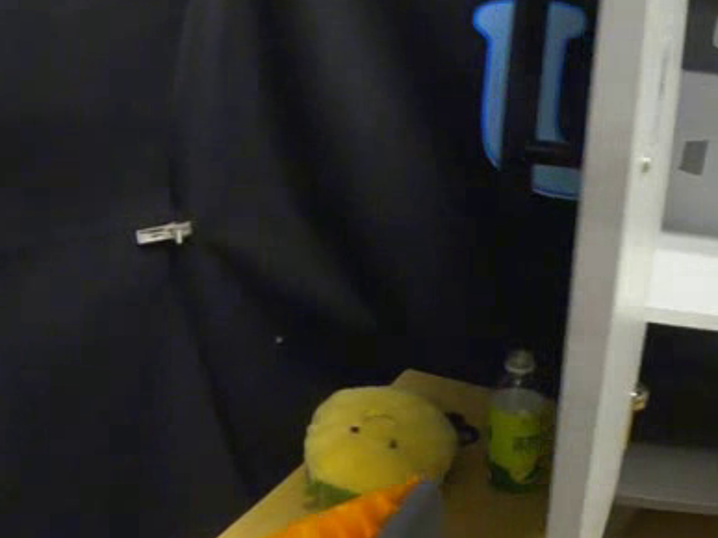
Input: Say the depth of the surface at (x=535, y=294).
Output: 82.1 centimeters
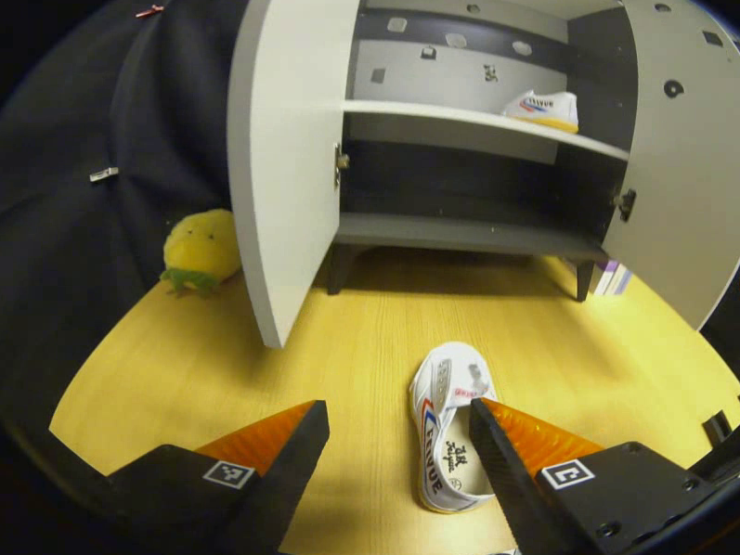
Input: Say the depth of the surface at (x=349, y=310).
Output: 43.6 centimeters
